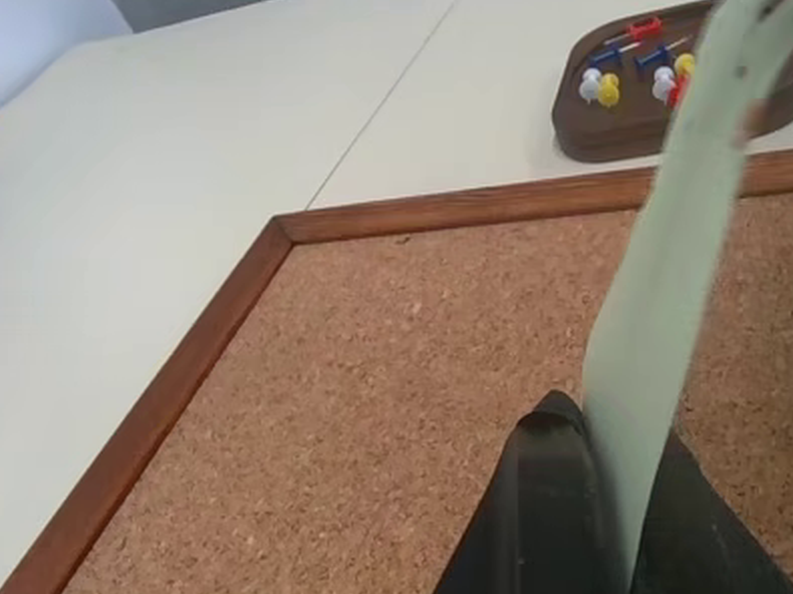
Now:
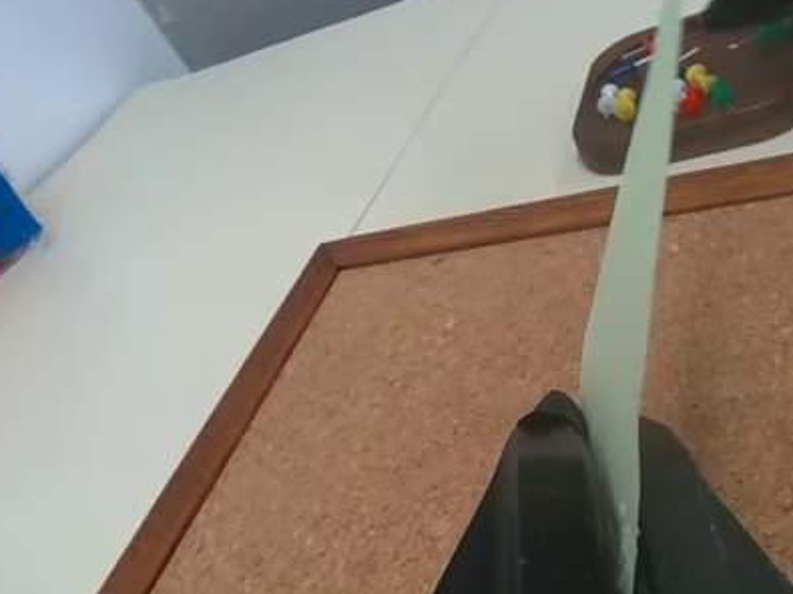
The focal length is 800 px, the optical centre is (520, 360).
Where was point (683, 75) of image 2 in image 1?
[671, 63]
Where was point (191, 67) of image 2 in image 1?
[135, 27]
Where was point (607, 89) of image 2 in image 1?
[589, 73]
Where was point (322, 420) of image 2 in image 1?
[269, 406]
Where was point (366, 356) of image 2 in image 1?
[321, 338]
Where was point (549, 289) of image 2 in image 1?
[526, 277]
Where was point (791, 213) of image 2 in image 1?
[790, 211]
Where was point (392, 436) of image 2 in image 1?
[348, 428]
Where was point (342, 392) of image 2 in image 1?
[292, 376]
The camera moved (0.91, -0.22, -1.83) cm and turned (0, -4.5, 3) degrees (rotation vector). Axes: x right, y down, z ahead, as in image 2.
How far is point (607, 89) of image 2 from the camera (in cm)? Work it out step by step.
In image 1: (589, 73)
Lens distortion: small
Without the rotation = (589, 73) rotated by (0, 4.5, -3) degrees = (637, 65)
Shift in x = 637 − 607 = 30 px
Pixels from centre = 637 − 520 = 117 px
Depth = (focal length × move right − pixels from centre × move ahead) ÷ shift = (800 × 0.91 − 117 × (-1.83)) ÷ 30 = (728 − (-214.11)) ÷ 30 = 942.11 ÷ 30 = 31.4 cm
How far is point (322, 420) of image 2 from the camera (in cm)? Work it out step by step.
In image 1: (269, 406)
Lens distortion: small
Without the rotation = (269, 406) rotated by (0, 4.5, -3) degrees = (339, 416)
Shift in x = 339 − 322 = 17 px
Pixels from centre = 339 − 520 = -181 px
Depth = (focal length × move right − pixels from centre × move ahead) ÷ shift = (800 × 0.91 − (-181) × (-1.83)) ÷ 17 = (728 − 331.23) ÷ 17 = 396.77 ÷ 17 = 23.3 cm
